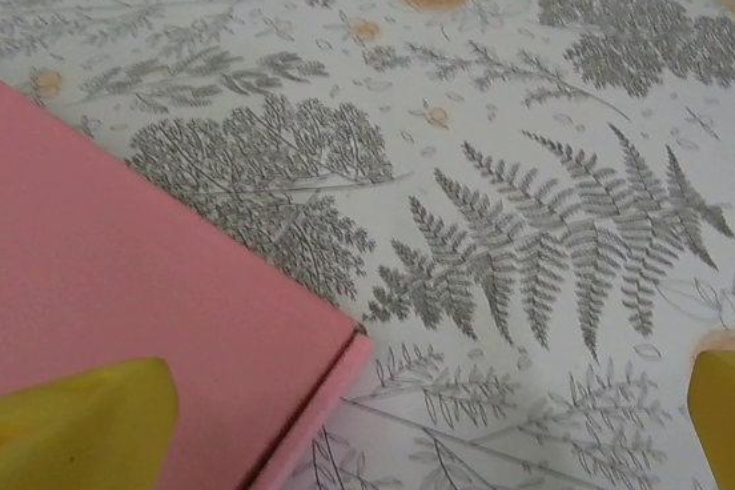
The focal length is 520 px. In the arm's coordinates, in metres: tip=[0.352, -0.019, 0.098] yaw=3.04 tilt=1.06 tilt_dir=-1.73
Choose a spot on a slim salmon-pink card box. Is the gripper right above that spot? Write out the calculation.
Slim salmon-pink card box: at (113, 274)
Spot straight below the gripper: (409, 451)
Offset right in the image ≈ -0.091 m
Offset up in the image ≈ 0.044 m
Image right, in the arm's axes = (cos(yaw), sin(yaw)) = (cos(3.04), sin(3.04)) = (-0.995, 0.101)
Image up, in the arm's axes = (-sin(yaw), cos(yaw)) = (-0.101, -0.995)
Move = offset right * image right + offset up * image up = -0.091 * (-0.995, 0.101) + 0.044 * (-0.101, -0.995) = (0.086, -0.053) m
Goal = tip + move = (0.352, -0.019) + (0.086, -0.053) = (0.438, -0.072) m
Distance to move = sqrt(0.086^2 + (-0.053)^2) = 0.101 m
Lined up (within 0.02 m)? 0.101 >= 0.02, so no
